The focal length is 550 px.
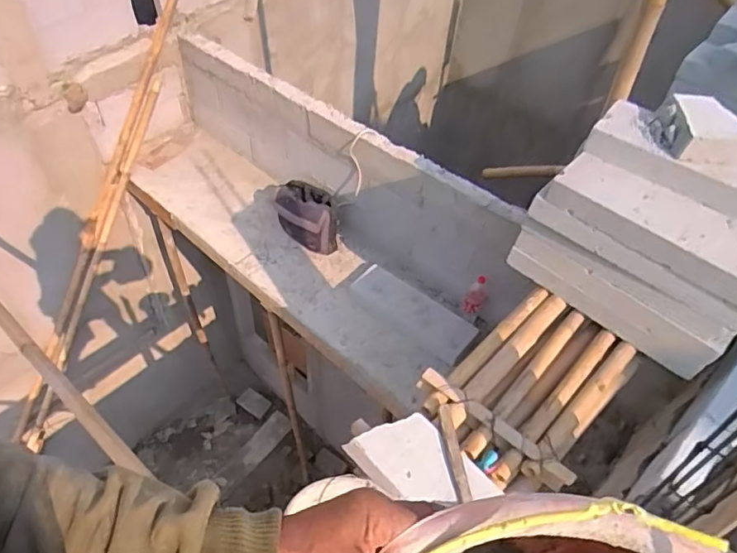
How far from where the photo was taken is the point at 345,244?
2.951m

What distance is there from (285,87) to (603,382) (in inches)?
78.29

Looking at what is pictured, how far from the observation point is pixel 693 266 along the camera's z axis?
1480mm

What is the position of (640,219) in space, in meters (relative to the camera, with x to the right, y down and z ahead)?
(0.690, -0.144, 1.528)

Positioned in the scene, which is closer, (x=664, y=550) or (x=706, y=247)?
(x=664, y=550)

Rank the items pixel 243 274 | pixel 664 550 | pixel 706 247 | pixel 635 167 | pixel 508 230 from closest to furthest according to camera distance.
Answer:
1. pixel 664 550
2. pixel 706 247
3. pixel 635 167
4. pixel 508 230
5. pixel 243 274

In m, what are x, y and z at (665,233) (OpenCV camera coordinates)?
(0.737, -0.105, 1.500)

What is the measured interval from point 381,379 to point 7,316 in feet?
4.906

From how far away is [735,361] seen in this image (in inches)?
63.91

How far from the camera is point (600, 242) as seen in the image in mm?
1610

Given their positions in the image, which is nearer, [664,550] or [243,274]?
[664,550]

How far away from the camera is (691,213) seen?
1.557 meters

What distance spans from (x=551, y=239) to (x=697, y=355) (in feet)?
1.582

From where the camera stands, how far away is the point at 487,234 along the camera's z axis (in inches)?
91.08

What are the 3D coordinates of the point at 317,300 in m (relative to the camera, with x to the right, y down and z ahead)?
(-0.262, 0.122, 2.708)

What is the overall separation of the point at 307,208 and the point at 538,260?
1322mm

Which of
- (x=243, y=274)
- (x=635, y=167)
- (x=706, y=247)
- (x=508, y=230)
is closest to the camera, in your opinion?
(x=706, y=247)

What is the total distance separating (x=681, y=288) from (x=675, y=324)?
0.363 ft

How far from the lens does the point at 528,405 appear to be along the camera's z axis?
157.2cm

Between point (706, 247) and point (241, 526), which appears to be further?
point (706, 247)

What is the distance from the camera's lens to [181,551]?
0.306 meters

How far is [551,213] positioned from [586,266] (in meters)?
0.183

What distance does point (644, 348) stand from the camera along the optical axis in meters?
1.693
